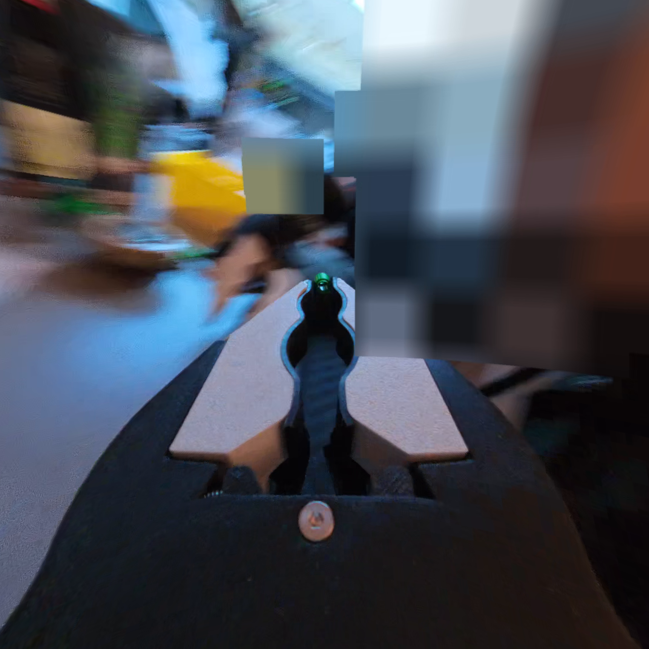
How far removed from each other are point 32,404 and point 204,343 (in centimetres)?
14.9

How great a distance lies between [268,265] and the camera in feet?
1.078

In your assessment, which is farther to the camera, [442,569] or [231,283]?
[231,283]

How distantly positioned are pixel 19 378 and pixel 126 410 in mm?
78

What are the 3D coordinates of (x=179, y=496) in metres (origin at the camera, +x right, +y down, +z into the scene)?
(-0.027, 0.032, 0.059)

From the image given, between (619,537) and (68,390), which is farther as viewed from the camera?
(68,390)

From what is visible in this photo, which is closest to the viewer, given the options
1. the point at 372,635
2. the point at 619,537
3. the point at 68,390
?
the point at 372,635

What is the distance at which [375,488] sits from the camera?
5.9 centimetres

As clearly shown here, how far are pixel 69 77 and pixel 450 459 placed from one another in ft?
1.970

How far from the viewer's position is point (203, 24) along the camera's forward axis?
8.445ft

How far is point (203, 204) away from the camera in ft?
1.982

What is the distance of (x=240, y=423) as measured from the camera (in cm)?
7.2

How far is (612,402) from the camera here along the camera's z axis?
0.789 ft

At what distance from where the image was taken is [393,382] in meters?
0.081

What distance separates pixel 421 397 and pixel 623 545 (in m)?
0.230

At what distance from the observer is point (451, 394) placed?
7.8 centimetres

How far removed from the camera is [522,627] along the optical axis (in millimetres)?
42

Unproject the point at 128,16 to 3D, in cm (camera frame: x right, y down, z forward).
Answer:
(-320.3, -503.8, 469.0)

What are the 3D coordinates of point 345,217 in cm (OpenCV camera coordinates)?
(2.0, -10.4, 28.8)

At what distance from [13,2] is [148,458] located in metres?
0.549

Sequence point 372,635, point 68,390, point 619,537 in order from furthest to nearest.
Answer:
point 68,390, point 619,537, point 372,635

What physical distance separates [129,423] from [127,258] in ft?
1.125

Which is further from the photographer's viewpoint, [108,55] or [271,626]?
[108,55]
